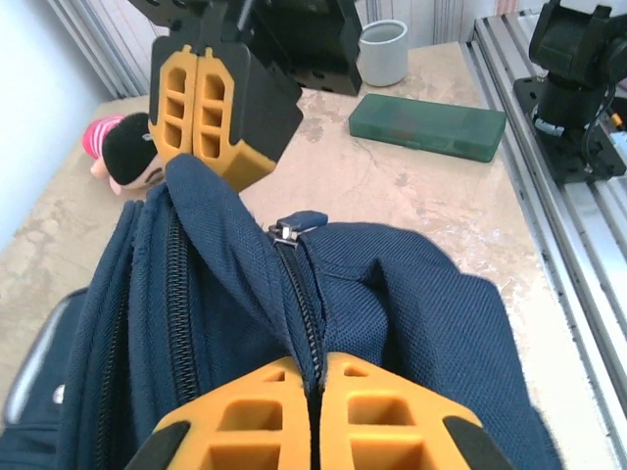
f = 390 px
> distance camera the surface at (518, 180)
452 millimetres.
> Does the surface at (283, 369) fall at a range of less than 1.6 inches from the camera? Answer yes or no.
No.
